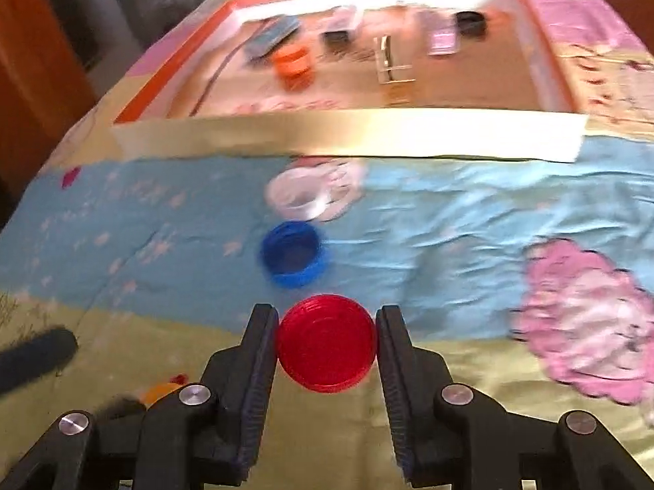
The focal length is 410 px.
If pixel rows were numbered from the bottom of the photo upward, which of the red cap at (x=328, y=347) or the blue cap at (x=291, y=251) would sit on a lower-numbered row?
the red cap

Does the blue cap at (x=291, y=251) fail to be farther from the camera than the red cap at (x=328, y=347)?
no

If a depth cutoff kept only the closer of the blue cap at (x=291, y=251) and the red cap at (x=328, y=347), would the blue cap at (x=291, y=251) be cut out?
yes

